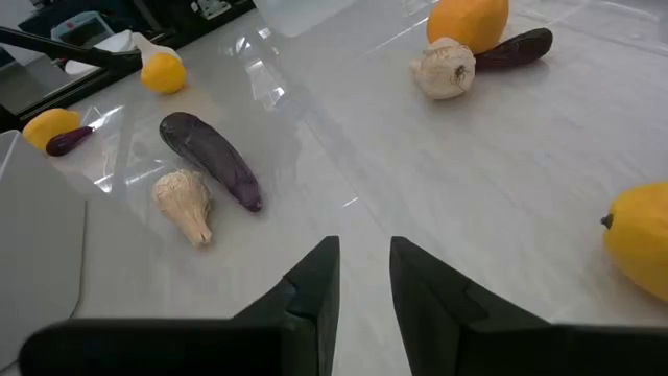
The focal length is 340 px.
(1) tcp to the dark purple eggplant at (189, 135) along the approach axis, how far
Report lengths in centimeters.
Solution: Still 19.4 cm.
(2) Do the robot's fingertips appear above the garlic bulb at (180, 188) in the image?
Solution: No.
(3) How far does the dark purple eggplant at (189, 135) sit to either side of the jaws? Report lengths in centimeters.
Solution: Probably 13.7 cm to the left.
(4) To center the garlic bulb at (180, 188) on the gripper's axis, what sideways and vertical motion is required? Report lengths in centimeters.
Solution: It's 12.4 cm to the left and 2.9 cm down.
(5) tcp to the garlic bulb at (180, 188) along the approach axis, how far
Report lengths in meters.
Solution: I'd say 0.135 m.
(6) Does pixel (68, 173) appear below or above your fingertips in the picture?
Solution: Pixel (68, 173) appears above the fingertips in the picture.
